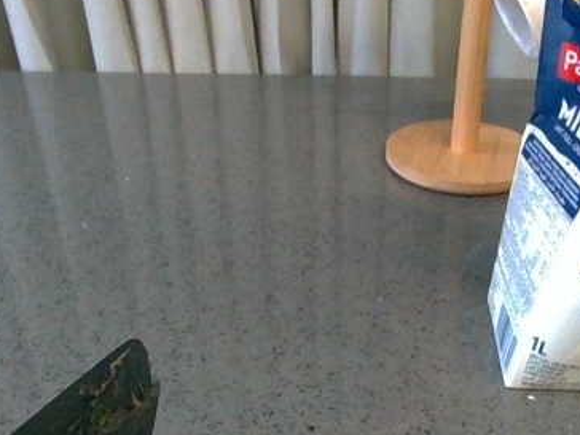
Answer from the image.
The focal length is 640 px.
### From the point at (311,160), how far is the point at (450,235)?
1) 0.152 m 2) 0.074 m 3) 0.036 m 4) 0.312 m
1

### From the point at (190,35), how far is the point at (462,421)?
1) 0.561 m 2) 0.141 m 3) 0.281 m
1

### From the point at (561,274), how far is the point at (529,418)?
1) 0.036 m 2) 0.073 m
2

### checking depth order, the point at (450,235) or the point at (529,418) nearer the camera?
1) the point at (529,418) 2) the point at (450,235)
1

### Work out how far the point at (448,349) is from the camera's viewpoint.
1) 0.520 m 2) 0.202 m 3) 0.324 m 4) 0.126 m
3

